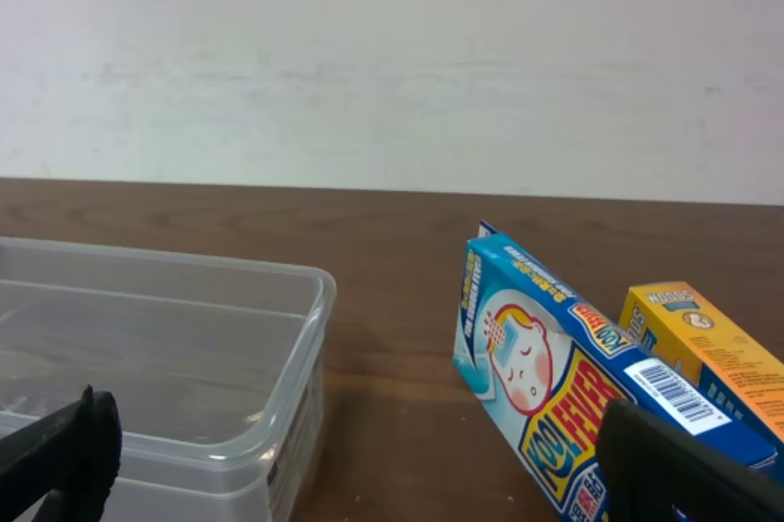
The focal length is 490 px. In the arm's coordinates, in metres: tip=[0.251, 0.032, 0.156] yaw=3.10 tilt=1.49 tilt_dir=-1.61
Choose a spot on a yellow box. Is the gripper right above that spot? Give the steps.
Yellow box: pixel (678, 325)
Going straight down, the gripper lands: below the image
Error right in the image ≈ 0.186 m
Error up in the image ≈ 0.169 m
Image right, in the arm's axes = (cos(yaw), sin(yaw)) = (cos(3.10), sin(3.10)) = (-0.999, 0.042)
Image up, in the arm's axes = (-sin(yaw), cos(yaw)) = (-0.042, -0.999)
Move = error right · image right + error up · image up = 0.186 · (-0.999, 0.042) + 0.169 · (-0.042, -0.999) = (-0.193, -0.161) m
Target = tip + move = (0.251, 0.032) + (-0.193, -0.161) = (0.058, -0.129) m
Distance to move = √((-0.193)² + (-0.161)²) = 0.251 m
Lined up (within 0.02 m)? 0.251 ≥ 0.02, so no
